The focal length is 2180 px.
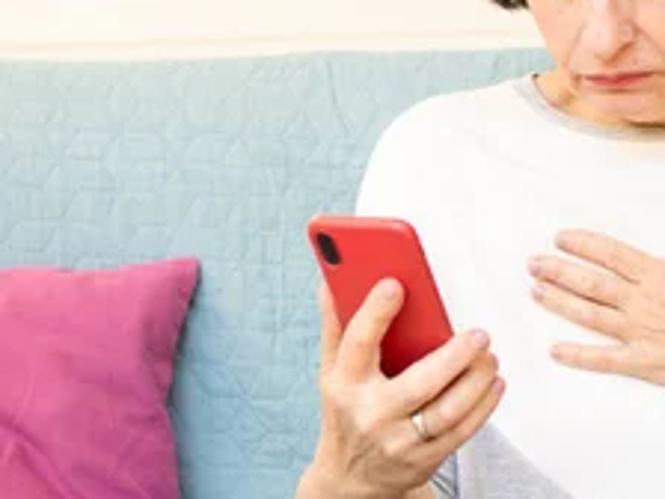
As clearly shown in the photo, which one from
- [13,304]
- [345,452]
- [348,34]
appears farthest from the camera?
[348,34]

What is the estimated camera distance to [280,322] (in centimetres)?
221

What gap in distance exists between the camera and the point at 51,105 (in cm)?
233

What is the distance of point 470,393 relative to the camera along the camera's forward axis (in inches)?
61.0

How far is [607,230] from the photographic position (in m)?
1.83

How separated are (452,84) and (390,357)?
0.67 metres

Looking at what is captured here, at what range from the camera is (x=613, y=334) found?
1754 millimetres

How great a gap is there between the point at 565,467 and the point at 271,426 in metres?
0.49

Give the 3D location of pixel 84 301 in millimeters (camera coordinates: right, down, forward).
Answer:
(-245, 51, 2153)

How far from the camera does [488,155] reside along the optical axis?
1889 mm

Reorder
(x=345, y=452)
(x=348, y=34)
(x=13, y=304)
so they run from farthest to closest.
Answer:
(x=348, y=34) > (x=13, y=304) > (x=345, y=452)

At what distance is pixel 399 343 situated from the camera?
1.57 metres

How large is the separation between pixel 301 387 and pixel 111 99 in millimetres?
383

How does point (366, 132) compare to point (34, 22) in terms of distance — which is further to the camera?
point (34, 22)

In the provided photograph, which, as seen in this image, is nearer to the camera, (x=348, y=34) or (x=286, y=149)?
(x=286, y=149)

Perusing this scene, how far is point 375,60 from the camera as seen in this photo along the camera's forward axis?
7.47 ft

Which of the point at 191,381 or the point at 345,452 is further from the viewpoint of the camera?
the point at 191,381

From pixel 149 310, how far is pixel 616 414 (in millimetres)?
574

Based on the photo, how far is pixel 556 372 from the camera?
1.80 metres

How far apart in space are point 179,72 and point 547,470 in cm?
75

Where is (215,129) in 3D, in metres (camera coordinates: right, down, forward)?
(-0.12, -0.13, 2.28)

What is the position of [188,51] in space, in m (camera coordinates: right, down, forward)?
(-0.21, -0.28, 3.10)

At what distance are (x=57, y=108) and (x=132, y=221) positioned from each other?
0.52ft
